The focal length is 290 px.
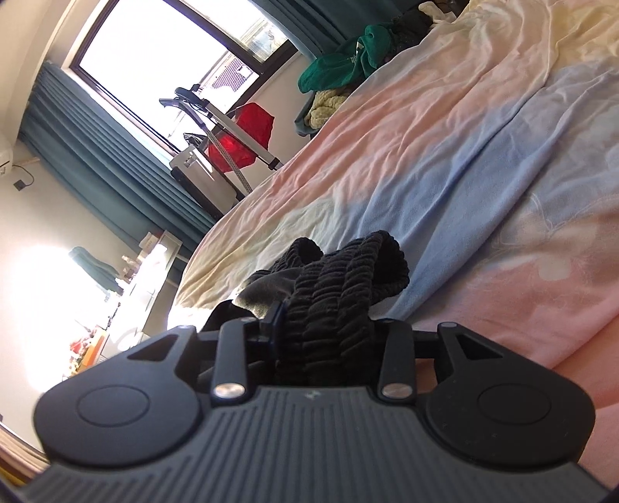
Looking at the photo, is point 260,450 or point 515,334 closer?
point 260,450

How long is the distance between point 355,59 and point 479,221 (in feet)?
4.207

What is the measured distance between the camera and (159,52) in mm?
1454

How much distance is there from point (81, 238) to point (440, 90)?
220.4 centimetres

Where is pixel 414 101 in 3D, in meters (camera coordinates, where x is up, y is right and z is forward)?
(0.233, 0.167, 0.430)

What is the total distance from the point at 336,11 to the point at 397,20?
1.355ft

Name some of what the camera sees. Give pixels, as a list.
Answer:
- gathered waistband (348, 279)

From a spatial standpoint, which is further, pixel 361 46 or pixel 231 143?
pixel 231 143

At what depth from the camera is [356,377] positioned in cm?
8.9

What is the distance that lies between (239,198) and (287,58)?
0.931 metres

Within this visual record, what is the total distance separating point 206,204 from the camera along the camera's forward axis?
1.094 m

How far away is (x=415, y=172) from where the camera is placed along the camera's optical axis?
1.031 ft

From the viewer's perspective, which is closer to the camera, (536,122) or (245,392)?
(245,392)

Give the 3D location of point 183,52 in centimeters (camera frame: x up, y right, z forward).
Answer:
(125.0, -88.0, 148.5)

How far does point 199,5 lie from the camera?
1.278 m

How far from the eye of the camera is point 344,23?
1.292 meters

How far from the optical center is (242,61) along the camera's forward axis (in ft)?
5.062

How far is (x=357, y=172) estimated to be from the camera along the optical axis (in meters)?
0.416
